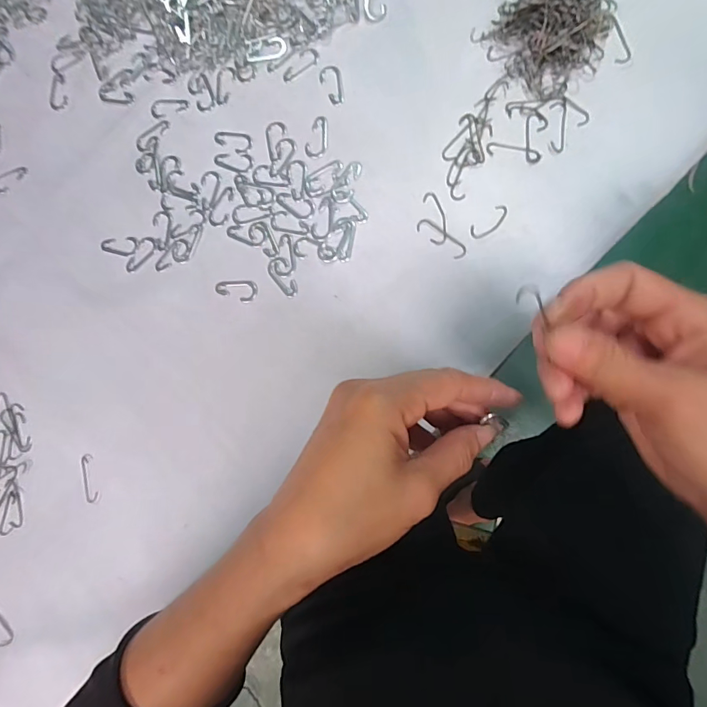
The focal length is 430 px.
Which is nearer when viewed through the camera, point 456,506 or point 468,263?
point 468,263

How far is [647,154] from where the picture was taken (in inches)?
12.60

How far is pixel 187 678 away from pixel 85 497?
23.6cm

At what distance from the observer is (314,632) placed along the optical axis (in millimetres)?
354

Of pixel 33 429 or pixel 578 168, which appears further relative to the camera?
pixel 33 429

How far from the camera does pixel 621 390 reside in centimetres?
17.4

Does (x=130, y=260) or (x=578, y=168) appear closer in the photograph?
(x=578, y=168)

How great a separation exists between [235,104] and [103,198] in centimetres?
14.8

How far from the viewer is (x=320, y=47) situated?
1.224 feet

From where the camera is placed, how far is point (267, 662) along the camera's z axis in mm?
423

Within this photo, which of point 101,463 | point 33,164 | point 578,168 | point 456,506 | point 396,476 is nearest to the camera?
point 396,476

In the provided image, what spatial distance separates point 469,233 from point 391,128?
0.371 feet

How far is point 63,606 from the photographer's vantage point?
1.171ft

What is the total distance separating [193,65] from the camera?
389mm

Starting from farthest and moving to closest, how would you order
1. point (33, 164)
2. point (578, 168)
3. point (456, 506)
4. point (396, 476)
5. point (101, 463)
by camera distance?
point (456, 506), point (33, 164), point (101, 463), point (578, 168), point (396, 476)

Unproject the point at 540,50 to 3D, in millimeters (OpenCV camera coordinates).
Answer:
(146, -237, 334)

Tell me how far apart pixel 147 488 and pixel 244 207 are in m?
0.254

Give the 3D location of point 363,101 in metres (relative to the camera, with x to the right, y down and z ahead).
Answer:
(0.009, -0.214, 0.363)

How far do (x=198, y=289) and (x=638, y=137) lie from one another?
36.9 cm

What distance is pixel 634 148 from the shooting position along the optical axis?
12.71 inches

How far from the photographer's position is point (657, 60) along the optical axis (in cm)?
33.2

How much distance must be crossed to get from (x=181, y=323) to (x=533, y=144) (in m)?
0.323

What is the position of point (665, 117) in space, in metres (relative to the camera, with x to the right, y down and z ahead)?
(0.236, -0.178, 0.323)
